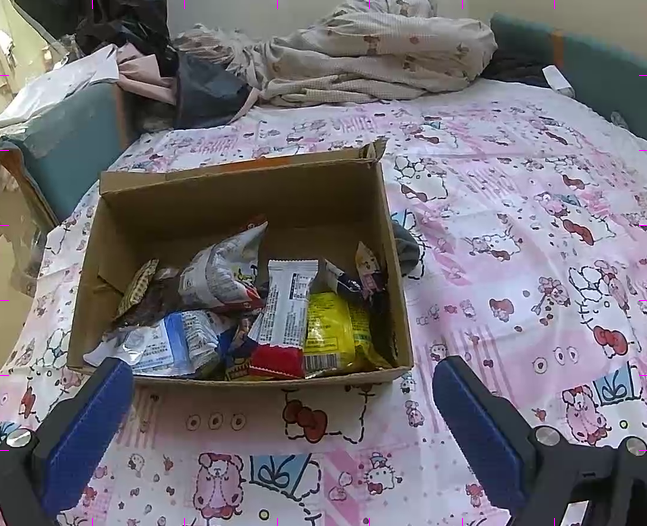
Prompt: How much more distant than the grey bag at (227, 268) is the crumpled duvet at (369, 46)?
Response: From the viewpoint, the crumpled duvet at (369, 46) is farther than the grey bag at (227, 268) by approximately 0.588 metres.

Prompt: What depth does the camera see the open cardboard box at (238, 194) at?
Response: Measured from the camera, the open cardboard box at (238, 194) is 0.346 metres away.

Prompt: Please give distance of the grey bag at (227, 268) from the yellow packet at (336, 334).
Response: Measured in 3D, the distance from the grey bag at (227, 268) to the yellow packet at (336, 334) is 0.112 metres.

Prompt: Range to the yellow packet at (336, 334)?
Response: The yellow packet at (336, 334) has a depth from the camera of 0.296 metres.

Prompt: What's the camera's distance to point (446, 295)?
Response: The range from the camera to point (446, 295) is 0.380 metres.

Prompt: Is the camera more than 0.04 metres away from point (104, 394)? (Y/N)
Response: Y

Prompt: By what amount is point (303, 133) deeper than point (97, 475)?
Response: The additional distance from the camera to point (303, 133), beyond point (97, 475), is 0.553 metres.

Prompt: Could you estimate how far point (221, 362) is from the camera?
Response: Point (221, 362) sits 0.286 metres from the camera.

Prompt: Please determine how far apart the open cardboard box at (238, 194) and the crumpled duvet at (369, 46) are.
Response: Straight-line distance, the open cardboard box at (238, 194) to the crumpled duvet at (369, 46): 0.812 metres.

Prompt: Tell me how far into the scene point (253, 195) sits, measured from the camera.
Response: Measured from the camera, point (253, 195) is 0.350 metres away.

